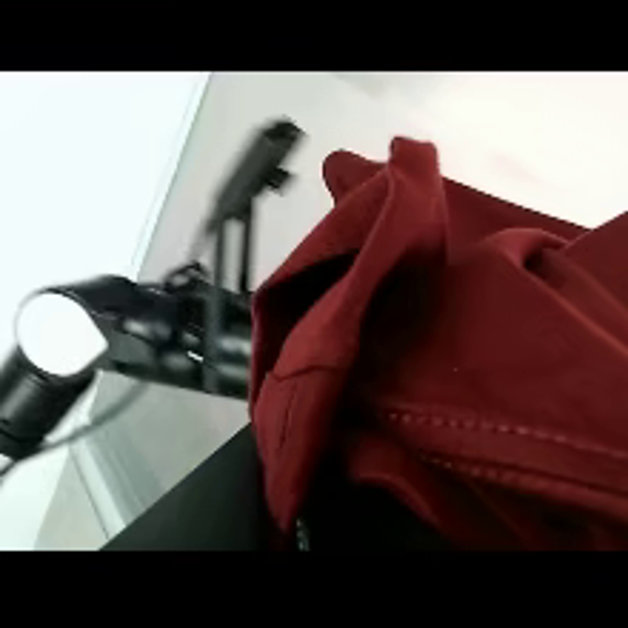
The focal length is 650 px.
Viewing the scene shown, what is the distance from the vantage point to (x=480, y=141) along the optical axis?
0.510m

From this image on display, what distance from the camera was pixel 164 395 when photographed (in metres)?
0.856

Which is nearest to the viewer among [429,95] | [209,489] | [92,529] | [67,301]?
[209,489]

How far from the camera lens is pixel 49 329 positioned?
416mm

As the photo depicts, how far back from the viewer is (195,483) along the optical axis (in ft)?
0.394

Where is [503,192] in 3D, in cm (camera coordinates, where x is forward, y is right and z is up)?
(47.8, 13.4, 8.5)

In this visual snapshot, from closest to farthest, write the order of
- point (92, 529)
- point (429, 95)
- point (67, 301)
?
point (67, 301)
point (429, 95)
point (92, 529)

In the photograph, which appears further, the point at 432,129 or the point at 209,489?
the point at 432,129

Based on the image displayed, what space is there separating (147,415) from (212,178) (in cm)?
33.9

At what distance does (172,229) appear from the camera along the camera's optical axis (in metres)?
0.972

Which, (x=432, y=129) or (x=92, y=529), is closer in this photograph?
(x=432, y=129)

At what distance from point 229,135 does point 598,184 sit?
1.899 feet

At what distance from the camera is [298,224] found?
69.0cm

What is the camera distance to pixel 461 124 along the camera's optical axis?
1.748 ft

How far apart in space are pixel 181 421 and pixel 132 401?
175 mm

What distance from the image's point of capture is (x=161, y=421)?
0.842m

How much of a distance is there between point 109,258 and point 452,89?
618mm

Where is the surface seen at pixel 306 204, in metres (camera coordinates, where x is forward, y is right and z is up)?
(0.690, -0.008, 0.115)

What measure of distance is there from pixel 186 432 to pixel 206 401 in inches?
2.12

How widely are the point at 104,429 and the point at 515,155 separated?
76.0 centimetres

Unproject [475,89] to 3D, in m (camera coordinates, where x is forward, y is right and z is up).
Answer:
(0.530, 0.125, 0.174)

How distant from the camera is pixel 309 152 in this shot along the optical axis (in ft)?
2.333

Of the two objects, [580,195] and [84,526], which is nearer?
[580,195]
